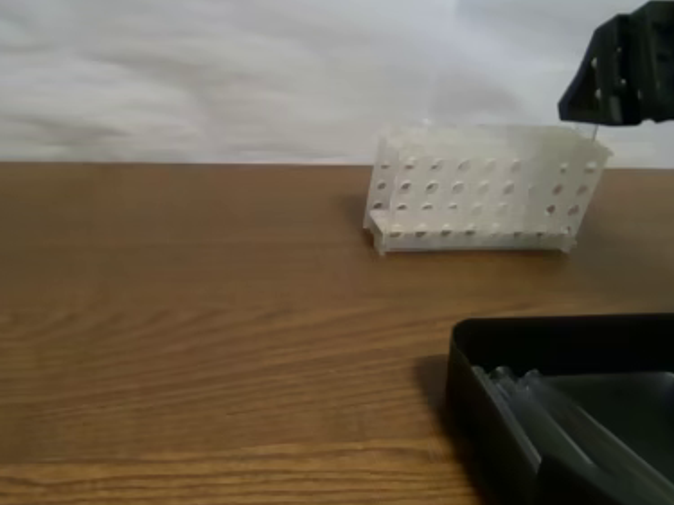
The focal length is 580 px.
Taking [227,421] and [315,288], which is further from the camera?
[315,288]

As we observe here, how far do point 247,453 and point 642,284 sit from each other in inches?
14.65

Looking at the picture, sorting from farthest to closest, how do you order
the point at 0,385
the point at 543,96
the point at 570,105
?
the point at 543,96, the point at 570,105, the point at 0,385

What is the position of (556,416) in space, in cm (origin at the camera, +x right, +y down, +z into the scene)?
(12.4, 9.5, 35.5)

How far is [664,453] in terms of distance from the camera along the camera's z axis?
34.7 cm

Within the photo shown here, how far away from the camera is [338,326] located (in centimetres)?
40.3

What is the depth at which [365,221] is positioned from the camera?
508 mm

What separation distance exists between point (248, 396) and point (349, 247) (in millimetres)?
199

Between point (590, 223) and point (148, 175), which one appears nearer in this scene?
point (148, 175)

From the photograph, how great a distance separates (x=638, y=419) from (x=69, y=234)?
41.8 cm

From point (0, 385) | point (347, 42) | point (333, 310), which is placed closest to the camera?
point (0, 385)

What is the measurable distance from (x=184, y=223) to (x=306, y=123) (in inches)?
7.75

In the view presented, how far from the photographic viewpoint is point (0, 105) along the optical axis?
1.735 feet

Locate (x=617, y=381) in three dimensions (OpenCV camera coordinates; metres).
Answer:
(0.174, 0.082, 0.395)

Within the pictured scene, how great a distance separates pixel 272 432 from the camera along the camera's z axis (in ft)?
1.021

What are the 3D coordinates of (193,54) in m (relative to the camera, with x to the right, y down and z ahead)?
(-0.140, -0.192, 0.555)

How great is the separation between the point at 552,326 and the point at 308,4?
0.372 meters

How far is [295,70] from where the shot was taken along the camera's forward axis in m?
0.590

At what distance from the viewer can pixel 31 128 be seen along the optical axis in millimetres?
547

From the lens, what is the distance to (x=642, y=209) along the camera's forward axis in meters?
0.652

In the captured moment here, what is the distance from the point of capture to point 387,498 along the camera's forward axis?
0.945 feet

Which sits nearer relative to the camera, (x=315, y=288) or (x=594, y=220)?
(x=315, y=288)
